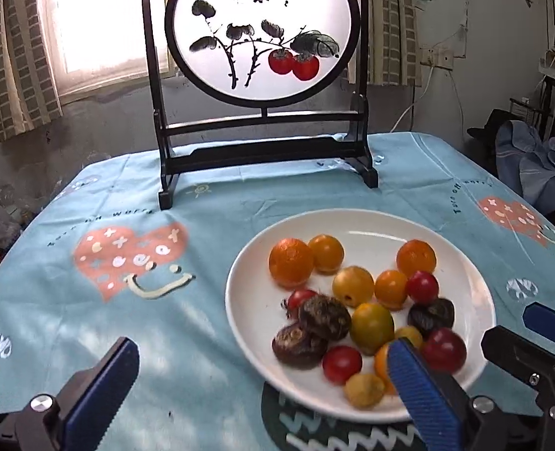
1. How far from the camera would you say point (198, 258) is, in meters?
Looks like 0.349 meters.
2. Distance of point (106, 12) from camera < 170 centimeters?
yes
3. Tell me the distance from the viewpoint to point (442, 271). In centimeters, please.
Somewhere near 31.0 centimeters.
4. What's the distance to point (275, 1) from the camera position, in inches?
I'd say 15.2 inches.
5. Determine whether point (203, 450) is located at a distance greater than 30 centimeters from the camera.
no
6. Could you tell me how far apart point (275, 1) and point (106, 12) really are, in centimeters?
That's roughly 85.9 centimeters.
